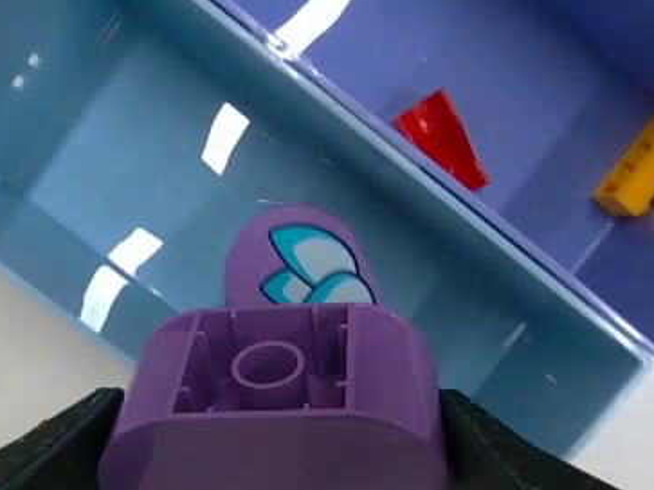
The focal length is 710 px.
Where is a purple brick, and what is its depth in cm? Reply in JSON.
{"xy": [280, 397], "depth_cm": 12.2}
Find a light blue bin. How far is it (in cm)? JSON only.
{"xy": [87, 123], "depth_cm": 21.2}
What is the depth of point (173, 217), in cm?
21.7
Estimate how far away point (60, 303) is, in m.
0.155
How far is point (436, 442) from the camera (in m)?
0.119
